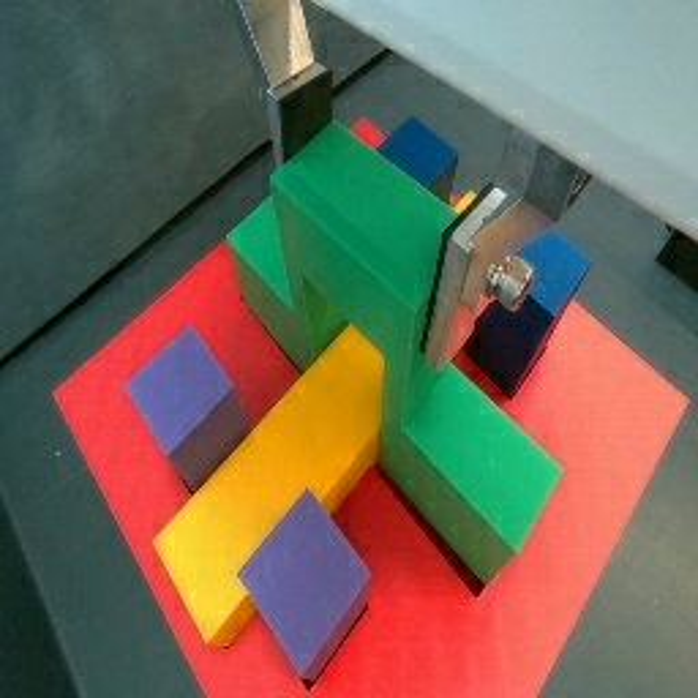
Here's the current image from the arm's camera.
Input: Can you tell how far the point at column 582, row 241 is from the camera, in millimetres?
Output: Around 321 mm.
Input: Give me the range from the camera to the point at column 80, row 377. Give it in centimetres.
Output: Around 22.2 cm.
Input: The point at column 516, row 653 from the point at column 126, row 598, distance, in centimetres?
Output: Around 19.6 cm.
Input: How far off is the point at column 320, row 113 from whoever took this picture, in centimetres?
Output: Around 14.4 cm.
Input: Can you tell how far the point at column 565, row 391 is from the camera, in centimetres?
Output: Around 21.3 cm.
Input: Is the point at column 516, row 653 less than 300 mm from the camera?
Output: Yes.
